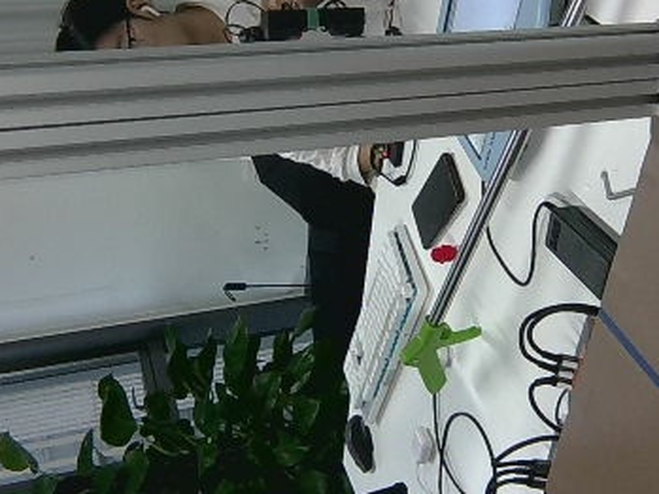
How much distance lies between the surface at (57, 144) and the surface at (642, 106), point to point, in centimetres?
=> 38.1 cm
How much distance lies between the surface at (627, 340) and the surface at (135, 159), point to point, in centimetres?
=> 43.8 cm
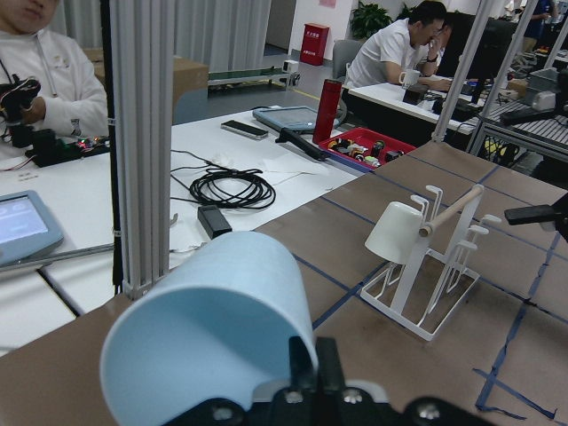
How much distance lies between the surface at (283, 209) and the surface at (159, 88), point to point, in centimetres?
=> 61.4 cm
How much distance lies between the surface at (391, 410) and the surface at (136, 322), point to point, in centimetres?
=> 9.9 cm
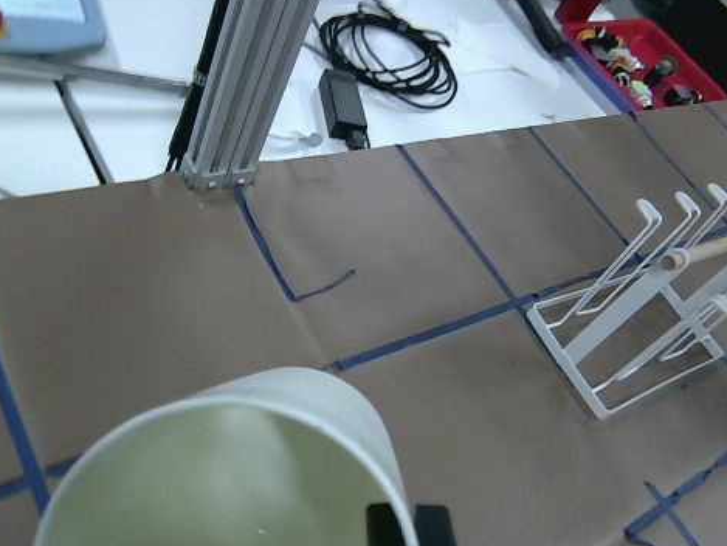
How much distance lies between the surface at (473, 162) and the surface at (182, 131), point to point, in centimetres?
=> 38.2 cm
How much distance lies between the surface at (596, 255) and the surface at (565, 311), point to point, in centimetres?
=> 12.6 cm
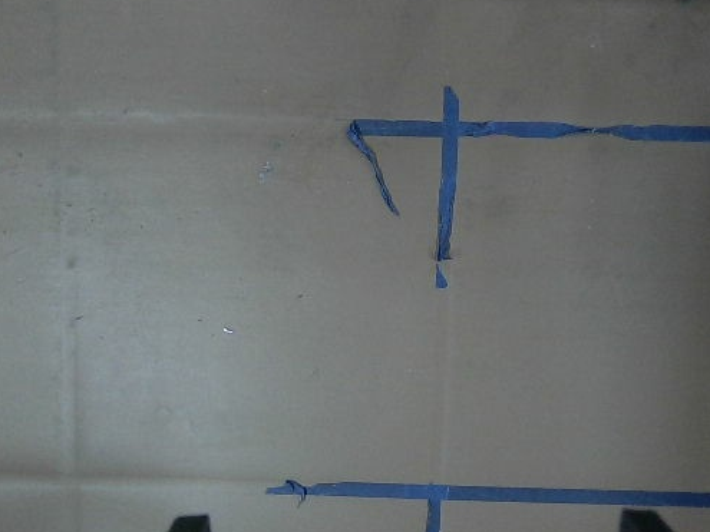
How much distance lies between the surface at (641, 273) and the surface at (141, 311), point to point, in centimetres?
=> 32.9 cm
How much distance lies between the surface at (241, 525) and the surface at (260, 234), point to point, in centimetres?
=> 19.9 cm
